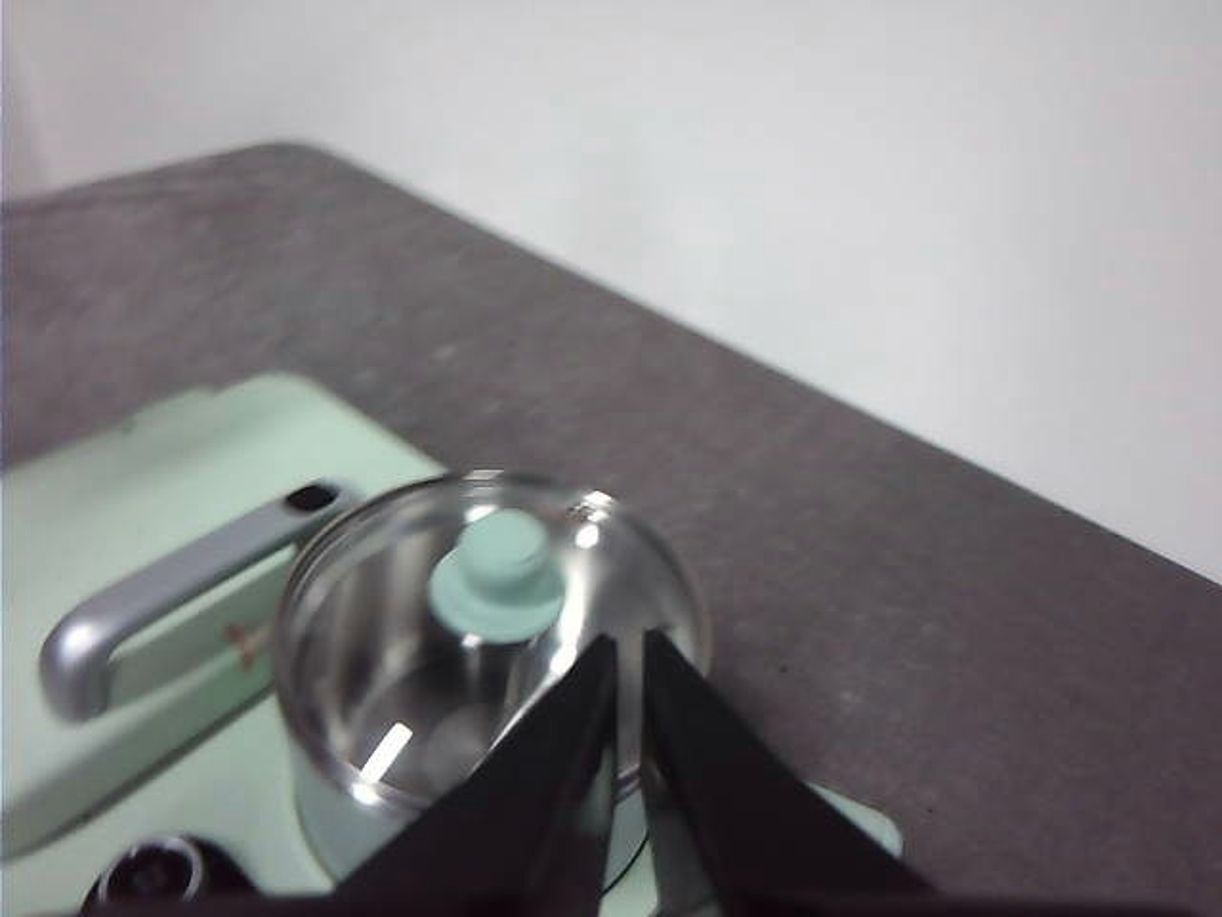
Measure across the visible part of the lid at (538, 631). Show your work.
True size: about 15.7 cm
Endpoints: (274, 657), (706, 616)
Apparent size = sqrt((706 - 274)^2 + (657 - 616)^2) = 434 px
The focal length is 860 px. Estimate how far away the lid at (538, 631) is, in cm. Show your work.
Distance from the camera = focal length * true size / apparent size = 860 * 15.7 / 434 = 31.1 cm
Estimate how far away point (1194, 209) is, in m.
0.537
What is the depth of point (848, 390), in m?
0.745
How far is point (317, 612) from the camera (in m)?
0.332
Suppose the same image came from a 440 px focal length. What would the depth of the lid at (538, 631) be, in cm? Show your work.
Distance from the camera = focal length * true size / apparent size = 440 * 15.7 / 434 = 15.9 cm
